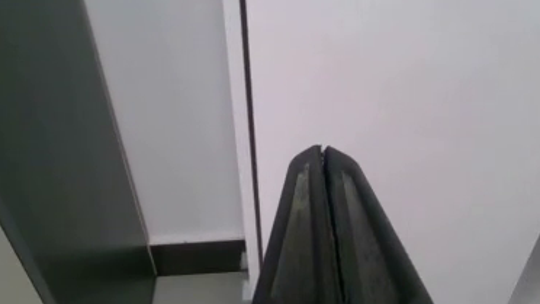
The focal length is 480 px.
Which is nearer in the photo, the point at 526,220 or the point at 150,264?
the point at 526,220

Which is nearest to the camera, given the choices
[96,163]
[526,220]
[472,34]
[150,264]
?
[472,34]

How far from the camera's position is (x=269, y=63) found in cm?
28.0

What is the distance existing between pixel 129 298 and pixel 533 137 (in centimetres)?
50.5

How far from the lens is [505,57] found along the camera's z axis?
11.18 inches

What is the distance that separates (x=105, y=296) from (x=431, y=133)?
1.304ft

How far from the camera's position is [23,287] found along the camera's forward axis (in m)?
0.393

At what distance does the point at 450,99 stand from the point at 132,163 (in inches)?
17.67

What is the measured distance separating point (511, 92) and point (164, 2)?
36.4cm

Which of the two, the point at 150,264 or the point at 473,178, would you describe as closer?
the point at 473,178

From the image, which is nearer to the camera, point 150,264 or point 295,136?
point 295,136

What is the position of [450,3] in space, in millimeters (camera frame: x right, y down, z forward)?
(100, -82, 264)

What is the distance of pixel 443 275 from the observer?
39.8cm

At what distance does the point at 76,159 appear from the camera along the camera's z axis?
1.550 ft

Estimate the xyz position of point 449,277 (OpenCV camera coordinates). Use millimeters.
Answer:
(156, 109, 400)

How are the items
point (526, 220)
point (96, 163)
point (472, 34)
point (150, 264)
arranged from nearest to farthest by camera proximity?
point (472, 34) → point (526, 220) → point (96, 163) → point (150, 264)

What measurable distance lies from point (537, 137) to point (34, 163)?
0.381 m

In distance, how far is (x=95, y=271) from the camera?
499mm

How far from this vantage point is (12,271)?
382mm

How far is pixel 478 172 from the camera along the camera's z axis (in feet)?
1.094

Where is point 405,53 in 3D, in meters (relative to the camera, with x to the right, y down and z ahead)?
(0.080, -0.058, 0.280)

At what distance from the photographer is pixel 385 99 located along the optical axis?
29.7cm

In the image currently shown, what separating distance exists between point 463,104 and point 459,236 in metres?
0.123
